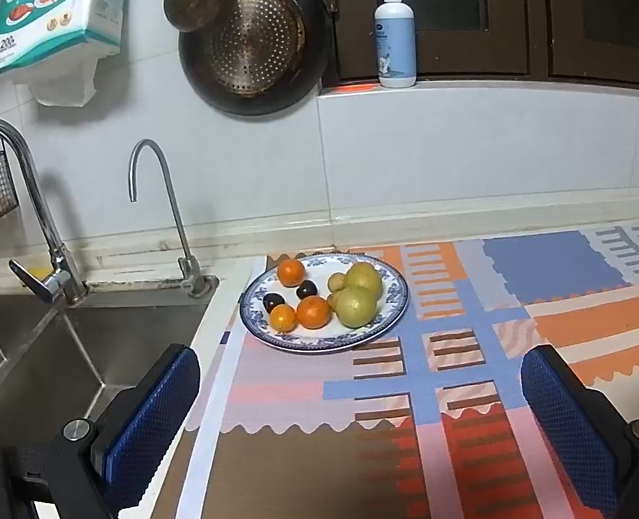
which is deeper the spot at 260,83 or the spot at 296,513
The spot at 260,83, by depth.
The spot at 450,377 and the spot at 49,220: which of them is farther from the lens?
Probably the spot at 49,220.
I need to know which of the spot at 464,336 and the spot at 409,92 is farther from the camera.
The spot at 409,92 is the more distant one.
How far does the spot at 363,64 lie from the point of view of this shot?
About 57.5 centimetres.
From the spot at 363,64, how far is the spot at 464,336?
Approximately 44.4 centimetres.
